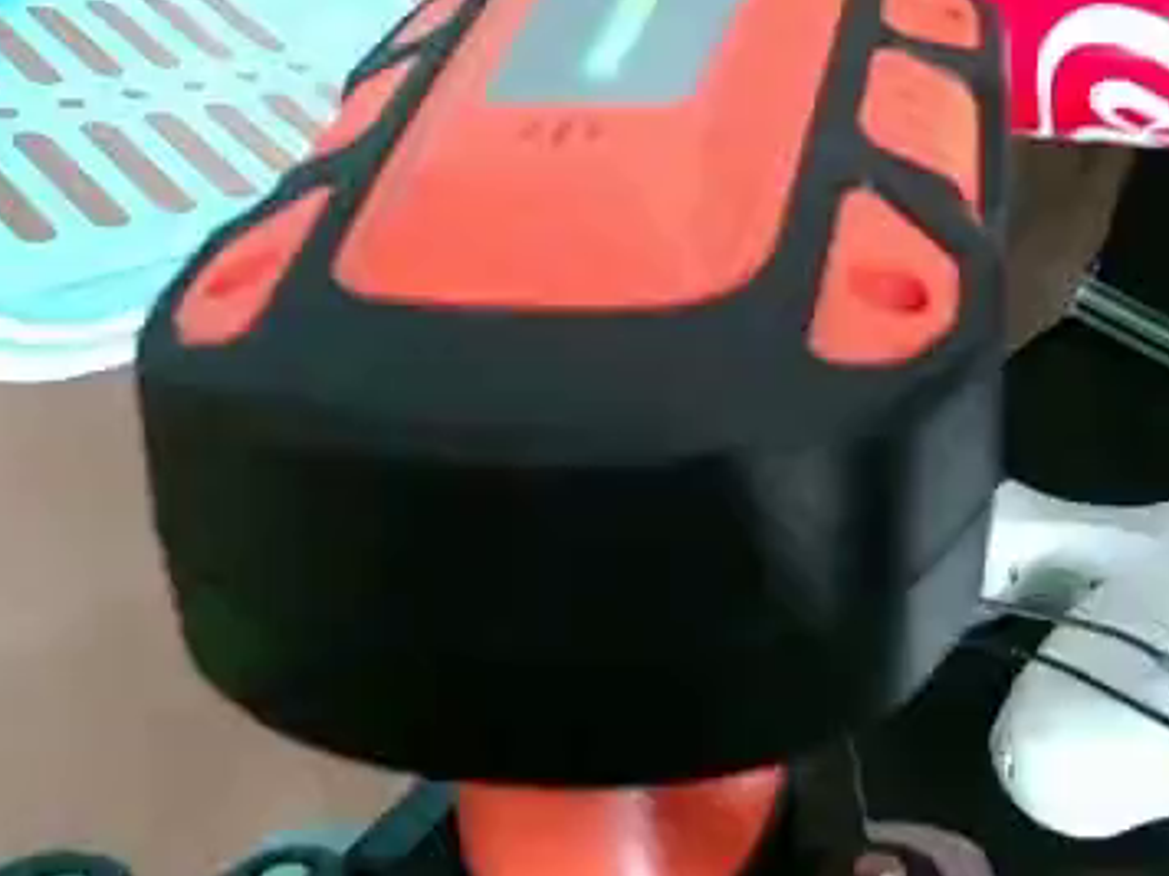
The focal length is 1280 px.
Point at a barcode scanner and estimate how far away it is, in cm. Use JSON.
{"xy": [573, 415], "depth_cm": 7.2}
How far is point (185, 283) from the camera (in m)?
0.087
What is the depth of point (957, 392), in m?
0.076
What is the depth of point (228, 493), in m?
0.077
